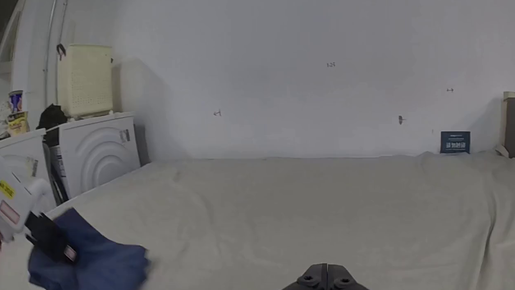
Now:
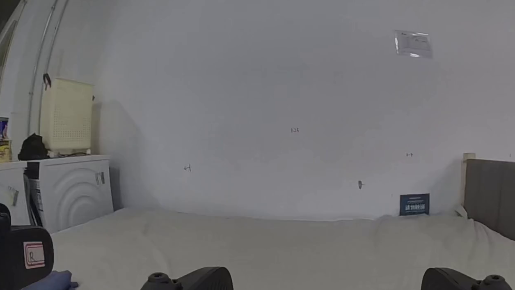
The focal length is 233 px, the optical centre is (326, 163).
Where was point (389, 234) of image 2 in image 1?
[435, 167]
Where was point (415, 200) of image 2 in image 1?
[456, 138]
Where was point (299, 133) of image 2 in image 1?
[335, 68]
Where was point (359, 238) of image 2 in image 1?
[406, 170]
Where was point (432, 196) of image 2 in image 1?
[473, 134]
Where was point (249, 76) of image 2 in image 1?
[278, 13]
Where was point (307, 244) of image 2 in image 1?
[353, 176]
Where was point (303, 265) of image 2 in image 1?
[355, 195]
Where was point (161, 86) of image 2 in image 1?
[184, 35]
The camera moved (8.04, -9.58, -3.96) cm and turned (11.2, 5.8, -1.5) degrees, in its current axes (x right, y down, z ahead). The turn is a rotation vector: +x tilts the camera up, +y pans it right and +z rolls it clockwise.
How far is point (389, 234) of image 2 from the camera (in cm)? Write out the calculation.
Match in image 1: (435, 167)
Lens distortion: too large to triangulate
Estimated depth ~ 92.2 cm
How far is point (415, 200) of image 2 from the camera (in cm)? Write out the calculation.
Match in image 1: (456, 138)
Lens distortion: too large to triangulate
Estimated depth ~ 122.1 cm
